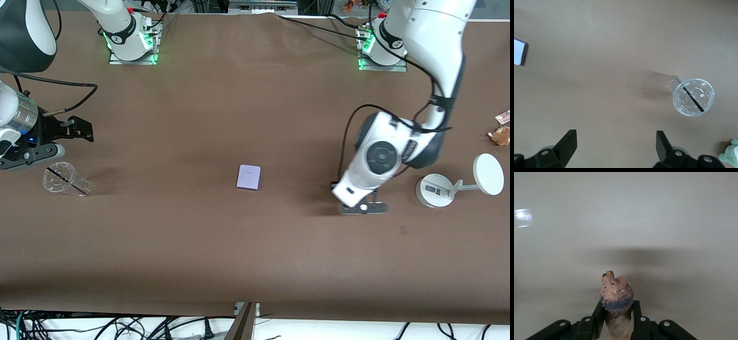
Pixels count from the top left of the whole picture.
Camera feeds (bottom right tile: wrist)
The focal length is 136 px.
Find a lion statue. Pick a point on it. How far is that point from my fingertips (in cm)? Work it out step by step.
Where the fingertips would meet: at (618, 308), depth ≈ 16.4 cm
Lion statue: at (616, 294), depth ≈ 12.1 cm
Ahead = object depth - fingertip depth = 12.1 - 16.4 = -4.3 cm
Right of the fingertips ≈ 0.0 cm
Down from the fingertips ≈ -2.9 cm
Straight-line distance = sqrt(ahead^2 + right^2 + down^2) = sqrt((-4.3)^2 + 0.0^2 + (-2.9)^2) = 5.2 cm
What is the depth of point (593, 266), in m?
0.241
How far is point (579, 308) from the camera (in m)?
0.256
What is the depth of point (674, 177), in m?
0.207
